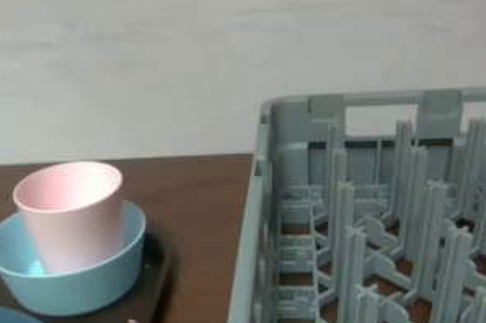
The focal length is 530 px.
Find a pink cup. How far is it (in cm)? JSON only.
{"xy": [79, 186], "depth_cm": 39.1}
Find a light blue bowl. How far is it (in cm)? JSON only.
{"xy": [75, 292], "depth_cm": 36.1}
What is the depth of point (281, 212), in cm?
45.5
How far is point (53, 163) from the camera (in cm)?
64.6
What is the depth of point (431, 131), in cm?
45.0
